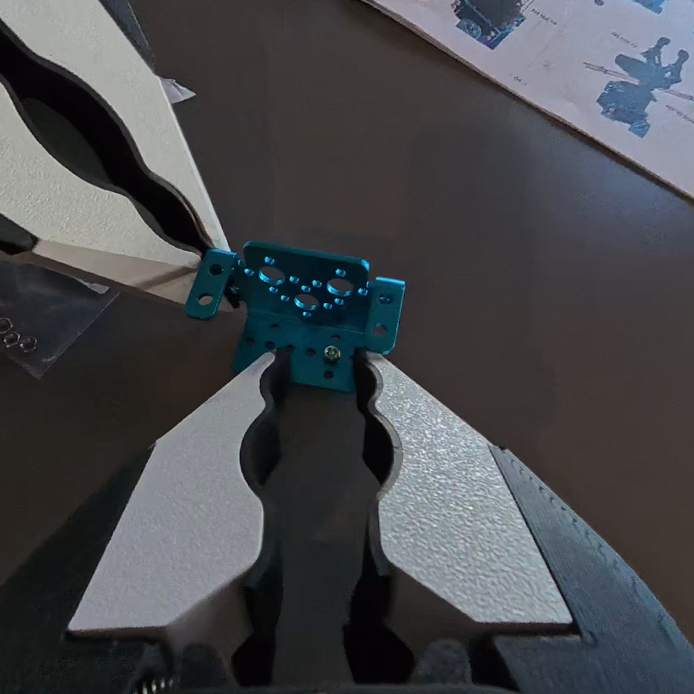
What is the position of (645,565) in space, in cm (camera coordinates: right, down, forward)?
(9.6, 7.3, 15.0)

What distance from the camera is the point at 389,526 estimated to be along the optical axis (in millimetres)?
75

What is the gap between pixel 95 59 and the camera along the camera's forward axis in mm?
119

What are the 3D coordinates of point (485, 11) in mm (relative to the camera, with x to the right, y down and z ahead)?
(69, -166, 265)

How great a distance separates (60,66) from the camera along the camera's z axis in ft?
0.369

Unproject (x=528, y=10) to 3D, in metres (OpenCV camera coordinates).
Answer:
(0.092, -0.170, 0.271)

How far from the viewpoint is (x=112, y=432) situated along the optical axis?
14.5 cm

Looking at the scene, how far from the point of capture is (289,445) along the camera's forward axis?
15.2cm

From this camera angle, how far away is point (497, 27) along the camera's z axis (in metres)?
0.261

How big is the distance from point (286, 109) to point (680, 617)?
24.0 centimetres

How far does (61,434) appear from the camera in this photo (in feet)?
0.467

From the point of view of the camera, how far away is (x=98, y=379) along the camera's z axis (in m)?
0.152

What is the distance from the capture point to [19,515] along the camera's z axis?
0.427 ft
